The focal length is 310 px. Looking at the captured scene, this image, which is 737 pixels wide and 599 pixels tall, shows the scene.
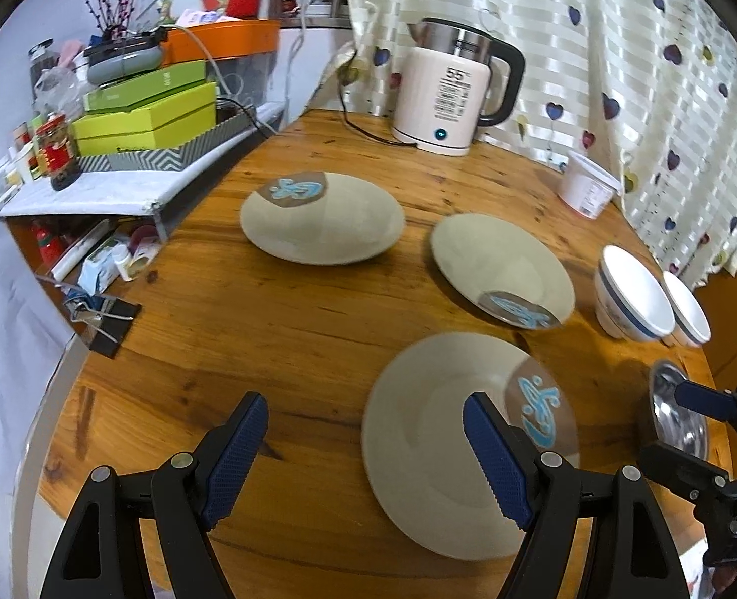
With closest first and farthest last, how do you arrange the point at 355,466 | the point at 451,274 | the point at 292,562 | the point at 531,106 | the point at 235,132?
the point at 292,562 < the point at 355,466 < the point at 451,274 < the point at 235,132 < the point at 531,106

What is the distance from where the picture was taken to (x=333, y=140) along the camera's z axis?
1.465ft

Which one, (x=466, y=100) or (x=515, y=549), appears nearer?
(x=515, y=549)

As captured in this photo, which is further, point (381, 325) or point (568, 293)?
point (568, 293)

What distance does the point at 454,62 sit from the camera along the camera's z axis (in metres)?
0.35

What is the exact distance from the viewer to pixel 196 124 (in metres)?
0.38

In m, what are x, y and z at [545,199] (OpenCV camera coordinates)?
(0.298, -0.171, 0.439)

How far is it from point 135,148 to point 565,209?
2.286 feet

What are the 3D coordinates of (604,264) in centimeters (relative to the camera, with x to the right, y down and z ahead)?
(22.3, -3.6, 22.8)

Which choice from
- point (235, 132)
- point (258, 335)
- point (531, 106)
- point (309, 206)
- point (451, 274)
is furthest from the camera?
point (531, 106)

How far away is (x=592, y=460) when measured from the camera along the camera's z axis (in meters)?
0.16

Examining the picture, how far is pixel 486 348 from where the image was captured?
205 millimetres

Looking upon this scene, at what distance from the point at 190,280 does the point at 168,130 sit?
289mm

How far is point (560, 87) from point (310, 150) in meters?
0.60

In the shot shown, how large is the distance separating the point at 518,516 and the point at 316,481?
0.12 meters

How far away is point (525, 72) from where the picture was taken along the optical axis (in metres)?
0.48

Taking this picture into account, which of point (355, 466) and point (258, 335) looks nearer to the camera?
point (355, 466)

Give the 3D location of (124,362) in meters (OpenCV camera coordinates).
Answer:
(-0.174, 0.042, 0.166)

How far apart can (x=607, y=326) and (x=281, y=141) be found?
19.57 inches

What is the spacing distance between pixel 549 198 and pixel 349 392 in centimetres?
48.1

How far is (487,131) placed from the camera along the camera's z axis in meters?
0.57

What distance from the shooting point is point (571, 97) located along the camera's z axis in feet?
1.60

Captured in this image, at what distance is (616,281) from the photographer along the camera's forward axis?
0.21m
